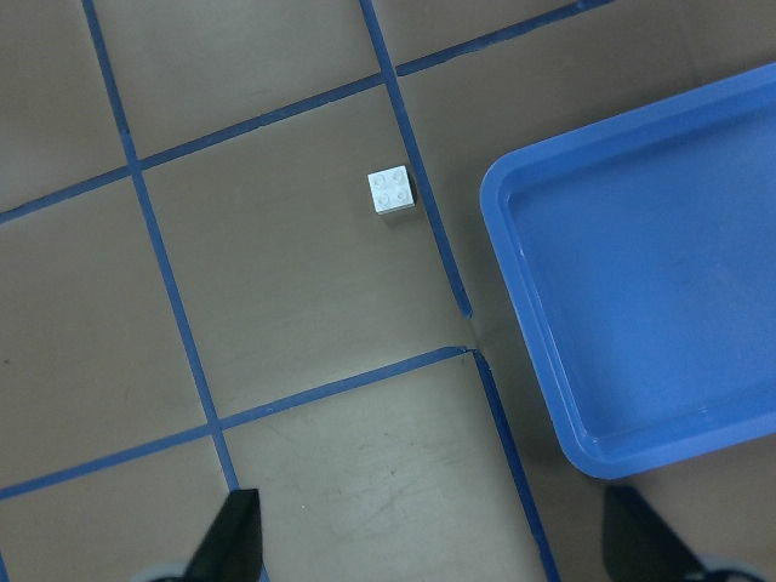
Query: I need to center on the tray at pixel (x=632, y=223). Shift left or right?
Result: right
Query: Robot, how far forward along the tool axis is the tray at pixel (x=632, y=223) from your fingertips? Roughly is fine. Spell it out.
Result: two hundred eighty-three millimetres
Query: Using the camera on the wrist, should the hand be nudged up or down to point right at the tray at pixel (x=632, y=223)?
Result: up
